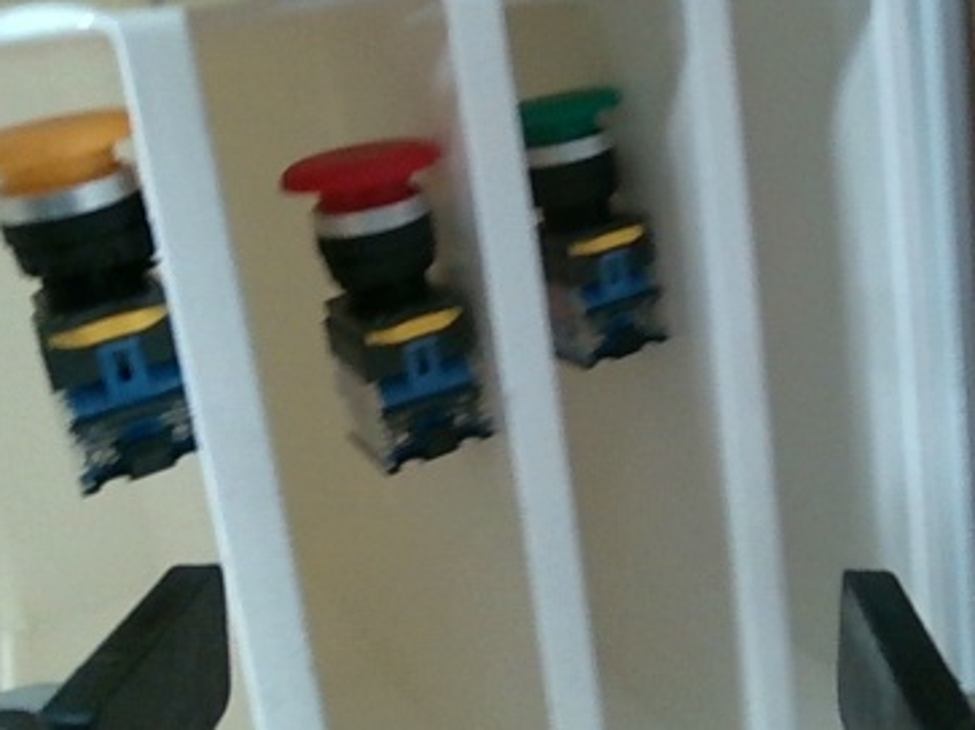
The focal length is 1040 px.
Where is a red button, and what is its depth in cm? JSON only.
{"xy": [366, 175], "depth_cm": 24.2}
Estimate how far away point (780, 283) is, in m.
0.352
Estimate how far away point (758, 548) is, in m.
0.289
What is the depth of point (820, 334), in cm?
34.4
